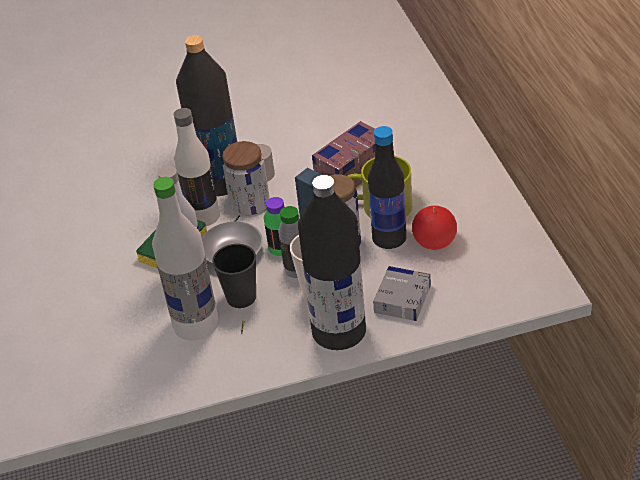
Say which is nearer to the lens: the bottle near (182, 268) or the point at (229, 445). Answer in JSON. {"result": "bottle near (182, 268)"}
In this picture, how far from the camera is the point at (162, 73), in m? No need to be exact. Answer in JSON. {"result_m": 2.4}
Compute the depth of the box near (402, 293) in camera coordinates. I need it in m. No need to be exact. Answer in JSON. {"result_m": 1.8}
